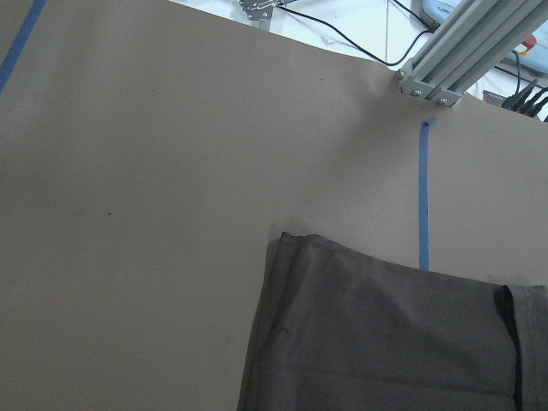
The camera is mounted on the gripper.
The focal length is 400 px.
From the viewpoint of this photo, point (159, 372) is 28.8 cm away.
For point (533, 222) versus point (401, 326), the deeper object is point (533, 222).
The camera is separated from point (374, 160) by 40.5 cm.
The distance from point (220, 85) to point (533, 222) is 36.3 cm.
The camera sees point (220, 85) at a depth of 38.7 cm.
The depth of point (112, 358) is 28.4 cm.
Point (57, 120) is at a depth of 33.2 cm.
